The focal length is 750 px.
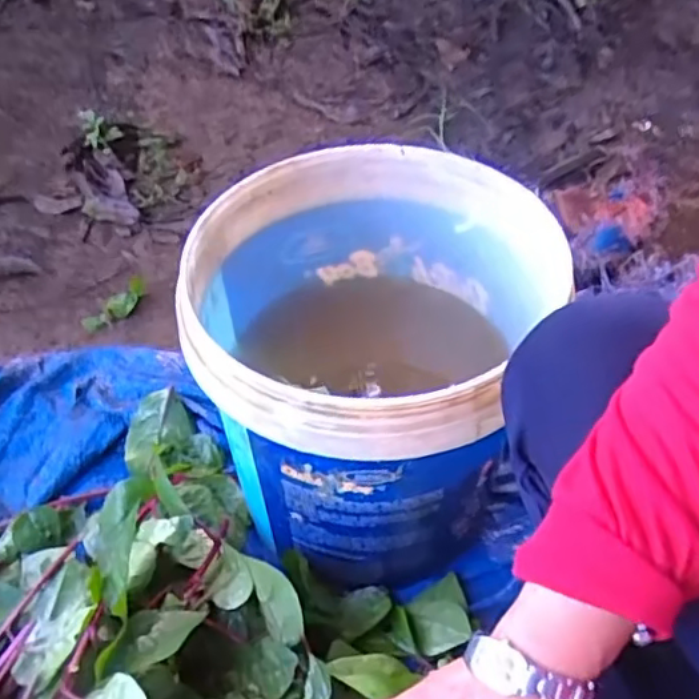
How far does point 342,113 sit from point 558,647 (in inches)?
43.07

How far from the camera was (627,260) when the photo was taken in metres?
1.017

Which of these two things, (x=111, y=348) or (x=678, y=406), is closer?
(x=678, y=406)

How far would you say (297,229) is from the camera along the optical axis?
72.5 cm

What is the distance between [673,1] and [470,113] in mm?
444

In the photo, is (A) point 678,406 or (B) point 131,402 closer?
(A) point 678,406

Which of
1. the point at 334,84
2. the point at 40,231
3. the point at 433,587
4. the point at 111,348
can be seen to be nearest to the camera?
the point at 433,587

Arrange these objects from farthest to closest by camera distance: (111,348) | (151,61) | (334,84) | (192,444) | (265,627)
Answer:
1. (151,61)
2. (334,84)
3. (111,348)
4. (192,444)
5. (265,627)

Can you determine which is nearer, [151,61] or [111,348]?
[111,348]

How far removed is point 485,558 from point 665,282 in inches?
18.36

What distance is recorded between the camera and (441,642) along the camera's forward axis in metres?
0.658

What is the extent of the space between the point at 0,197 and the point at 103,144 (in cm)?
21.0

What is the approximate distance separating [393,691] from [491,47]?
4.137ft

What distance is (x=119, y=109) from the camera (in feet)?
4.672

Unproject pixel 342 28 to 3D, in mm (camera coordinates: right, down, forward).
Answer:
(-17, -584, 1430)

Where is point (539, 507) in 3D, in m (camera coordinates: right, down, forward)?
(0.112, 0.095, 0.449)

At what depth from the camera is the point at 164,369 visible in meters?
0.906

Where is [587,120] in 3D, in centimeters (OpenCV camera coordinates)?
(37.2, -35.8, 125.7)

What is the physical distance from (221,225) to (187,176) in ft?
1.881

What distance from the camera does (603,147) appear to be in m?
1.193

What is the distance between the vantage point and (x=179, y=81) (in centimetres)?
145.1

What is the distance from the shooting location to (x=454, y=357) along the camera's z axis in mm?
756

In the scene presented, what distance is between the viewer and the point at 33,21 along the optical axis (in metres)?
1.538
